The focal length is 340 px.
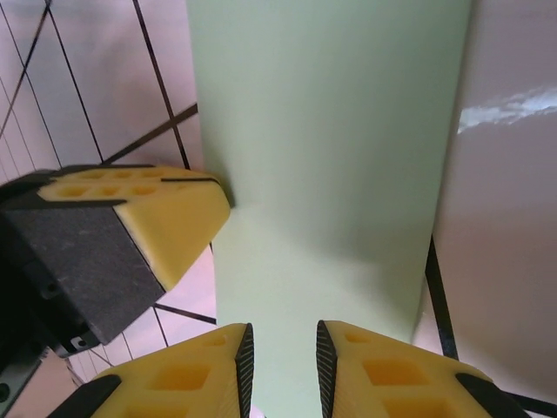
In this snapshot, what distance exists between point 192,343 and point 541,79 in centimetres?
8.8

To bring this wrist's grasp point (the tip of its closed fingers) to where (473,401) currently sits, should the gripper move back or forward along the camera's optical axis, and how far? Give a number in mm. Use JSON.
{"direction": "back", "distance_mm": 38}

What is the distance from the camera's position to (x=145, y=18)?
0.143 meters

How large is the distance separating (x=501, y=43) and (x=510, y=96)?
0.033 feet

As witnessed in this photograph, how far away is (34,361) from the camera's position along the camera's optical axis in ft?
0.418

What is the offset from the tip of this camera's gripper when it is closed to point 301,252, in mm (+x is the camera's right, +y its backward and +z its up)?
(6, -27, 20)

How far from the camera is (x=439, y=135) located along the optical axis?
0.255ft

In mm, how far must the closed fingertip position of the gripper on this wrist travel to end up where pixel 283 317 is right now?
46

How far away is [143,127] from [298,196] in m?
0.101

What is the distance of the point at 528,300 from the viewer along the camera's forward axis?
7.5 cm

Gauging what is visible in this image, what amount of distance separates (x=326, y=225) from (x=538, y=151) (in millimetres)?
57

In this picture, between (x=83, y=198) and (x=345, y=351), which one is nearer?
(x=345, y=351)

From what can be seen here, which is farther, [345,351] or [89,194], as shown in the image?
[89,194]

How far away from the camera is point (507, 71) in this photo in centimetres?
6.6

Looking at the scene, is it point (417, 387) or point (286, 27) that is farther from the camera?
point (286, 27)

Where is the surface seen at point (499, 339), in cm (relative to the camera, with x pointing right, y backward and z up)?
(5.3, -8.2, -3.0)

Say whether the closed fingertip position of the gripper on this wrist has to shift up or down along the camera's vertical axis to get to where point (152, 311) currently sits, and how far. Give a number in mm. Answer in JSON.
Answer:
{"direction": "down", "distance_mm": 35}

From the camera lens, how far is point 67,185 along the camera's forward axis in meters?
0.124

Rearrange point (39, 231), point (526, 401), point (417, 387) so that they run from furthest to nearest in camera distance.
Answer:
point (39, 231), point (526, 401), point (417, 387)

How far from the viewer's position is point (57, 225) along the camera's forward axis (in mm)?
107

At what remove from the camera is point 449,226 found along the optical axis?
0.082 m

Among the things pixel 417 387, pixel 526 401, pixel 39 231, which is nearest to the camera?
pixel 417 387

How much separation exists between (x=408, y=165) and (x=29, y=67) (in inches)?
12.47

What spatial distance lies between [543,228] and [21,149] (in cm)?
47.1

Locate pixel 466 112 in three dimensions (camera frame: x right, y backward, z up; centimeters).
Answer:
(4.0, -7.2, 2.1)

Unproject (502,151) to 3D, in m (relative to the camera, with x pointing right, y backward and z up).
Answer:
(0.046, -0.070, 0.013)

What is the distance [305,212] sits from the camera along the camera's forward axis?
113mm
